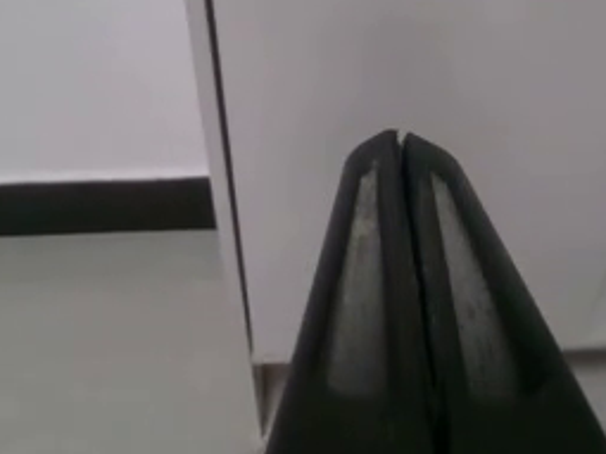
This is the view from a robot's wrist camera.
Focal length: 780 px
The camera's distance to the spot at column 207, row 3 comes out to 38 centimeters.
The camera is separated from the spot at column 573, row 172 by 48 centimeters.
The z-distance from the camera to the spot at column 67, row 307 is 86 centimeters.
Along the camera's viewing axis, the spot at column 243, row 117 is 44 centimeters out.
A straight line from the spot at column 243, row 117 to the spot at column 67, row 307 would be 49 centimeters long.
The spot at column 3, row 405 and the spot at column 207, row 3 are 55 centimeters apart.
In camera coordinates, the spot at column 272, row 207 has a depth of 49 centimeters.
